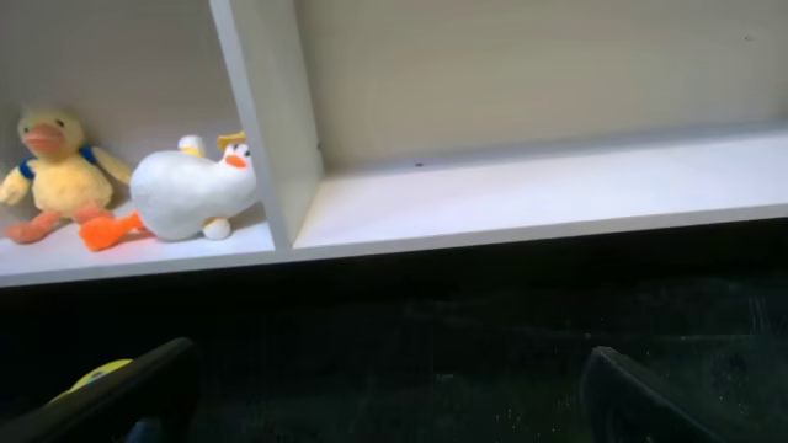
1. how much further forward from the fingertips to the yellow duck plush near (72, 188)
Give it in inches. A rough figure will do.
11 inches.
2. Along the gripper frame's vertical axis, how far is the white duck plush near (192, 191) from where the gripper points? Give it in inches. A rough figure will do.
Down: 2 inches.
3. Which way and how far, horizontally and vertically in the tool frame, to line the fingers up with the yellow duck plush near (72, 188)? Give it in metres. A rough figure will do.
Left: 0.32 metres and down: 0.08 metres.
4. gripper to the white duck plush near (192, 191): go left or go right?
Left.
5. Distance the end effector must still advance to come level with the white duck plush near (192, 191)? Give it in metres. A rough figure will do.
0.22 metres.
